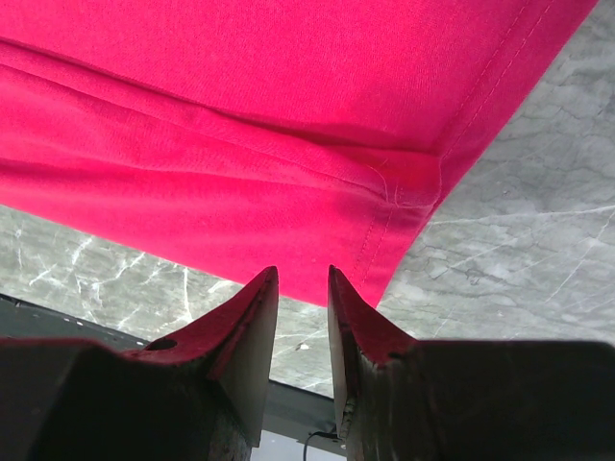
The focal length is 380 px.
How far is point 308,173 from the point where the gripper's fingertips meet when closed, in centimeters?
4.1

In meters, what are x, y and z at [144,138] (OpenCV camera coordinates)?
(-0.072, -0.038, 0.159)

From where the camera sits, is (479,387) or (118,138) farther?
(118,138)

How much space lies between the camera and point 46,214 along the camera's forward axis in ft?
0.686

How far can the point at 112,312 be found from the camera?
0.972ft

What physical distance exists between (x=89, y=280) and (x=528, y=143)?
28.3cm

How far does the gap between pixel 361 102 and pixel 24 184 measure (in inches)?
6.93

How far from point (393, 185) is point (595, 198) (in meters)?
0.089

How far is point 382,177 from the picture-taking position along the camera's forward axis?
144 mm

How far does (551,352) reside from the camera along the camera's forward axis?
0.109 feet

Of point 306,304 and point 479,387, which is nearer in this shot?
point 479,387

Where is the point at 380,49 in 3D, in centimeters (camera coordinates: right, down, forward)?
(2.2, -6.1, 12.9)

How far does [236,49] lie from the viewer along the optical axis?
137mm

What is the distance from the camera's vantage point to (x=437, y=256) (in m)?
0.195

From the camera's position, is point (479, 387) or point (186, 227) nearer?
point (479, 387)

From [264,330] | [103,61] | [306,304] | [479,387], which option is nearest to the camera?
[479,387]

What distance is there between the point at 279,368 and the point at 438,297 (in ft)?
0.525

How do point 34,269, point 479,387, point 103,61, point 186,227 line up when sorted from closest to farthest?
point 479,387 → point 103,61 → point 186,227 → point 34,269

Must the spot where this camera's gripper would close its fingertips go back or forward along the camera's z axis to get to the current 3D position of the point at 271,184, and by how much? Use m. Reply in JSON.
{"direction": "forward", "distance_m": 0.023}

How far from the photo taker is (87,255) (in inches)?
9.75

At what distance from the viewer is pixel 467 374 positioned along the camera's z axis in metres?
0.032

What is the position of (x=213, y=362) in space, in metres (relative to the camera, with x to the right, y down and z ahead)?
(-0.017, 0.023, 0.065)

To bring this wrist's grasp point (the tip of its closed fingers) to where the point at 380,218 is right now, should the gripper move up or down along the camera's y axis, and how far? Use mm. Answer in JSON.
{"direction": "up", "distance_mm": 23}

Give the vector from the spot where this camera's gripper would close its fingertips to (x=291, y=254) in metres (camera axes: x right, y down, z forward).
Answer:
(-0.007, -0.005, 0.052)

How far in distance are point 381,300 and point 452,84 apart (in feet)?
0.439

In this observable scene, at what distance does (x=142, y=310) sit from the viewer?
0.936 ft

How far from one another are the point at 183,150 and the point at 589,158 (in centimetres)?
16.3
